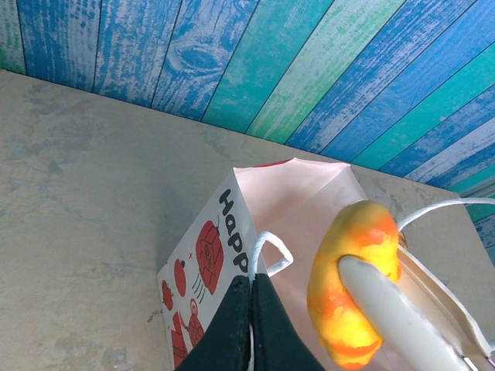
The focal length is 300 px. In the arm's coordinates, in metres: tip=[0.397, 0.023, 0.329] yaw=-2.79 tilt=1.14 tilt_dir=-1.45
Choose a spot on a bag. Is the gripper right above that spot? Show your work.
Bag: at (291, 199)
Going straight down, the gripper lands at: (125, 365)
Error right in the picture ≈ 0.085 m
Error up in the picture ≈ 0.114 m
Picture right, in the arm's axes = (cos(yaw), sin(yaw)) = (cos(-2.79), sin(-2.79)) = (-0.939, -0.344)
Picture up, in the arm's axes = (-sin(yaw), cos(yaw)) = (0.344, -0.939)
Move = error right × picture right + error up × picture up = 0.085 × (-0.939, -0.344) + 0.114 × (0.344, -0.939) = (-0.041, -0.136) m
New position = tip + move = (0.397, 0.023) + (-0.041, -0.136) = (0.356, -0.113) m
Length of the move = √((-0.041)² + (-0.136)²) = 0.142 m
Lined up (within 0.02 m)? 0.142 ≥ 0.02, so no
